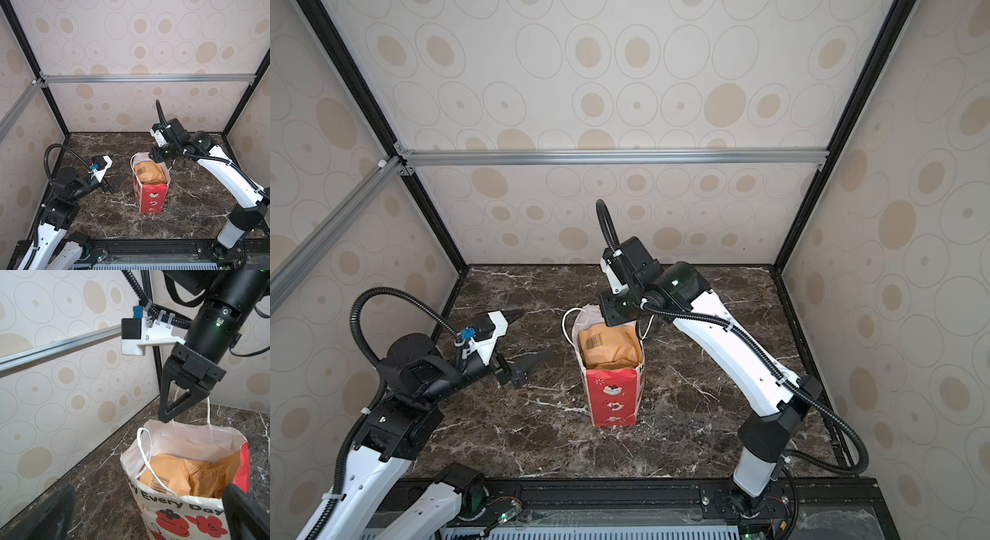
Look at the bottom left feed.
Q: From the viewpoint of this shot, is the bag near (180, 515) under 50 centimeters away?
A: yes
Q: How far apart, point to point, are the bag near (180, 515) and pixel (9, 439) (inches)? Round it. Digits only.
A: 22
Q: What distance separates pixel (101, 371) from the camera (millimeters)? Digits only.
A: 717
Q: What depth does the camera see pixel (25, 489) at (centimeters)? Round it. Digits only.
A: 58
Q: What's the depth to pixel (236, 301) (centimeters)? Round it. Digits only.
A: 15
